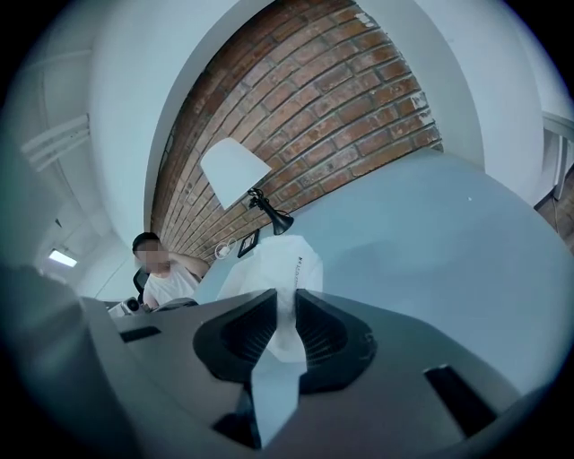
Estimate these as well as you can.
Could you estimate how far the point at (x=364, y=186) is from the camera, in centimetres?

38 centimetres.

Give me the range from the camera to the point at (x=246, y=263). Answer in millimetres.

Approximately 351 millimetres.

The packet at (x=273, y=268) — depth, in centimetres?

Depth: 12 centimetres.

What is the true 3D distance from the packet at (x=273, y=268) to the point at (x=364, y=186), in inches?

I get 16 inches.

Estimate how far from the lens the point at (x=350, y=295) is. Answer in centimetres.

19 centimetres or so.

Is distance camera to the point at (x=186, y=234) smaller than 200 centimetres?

yes

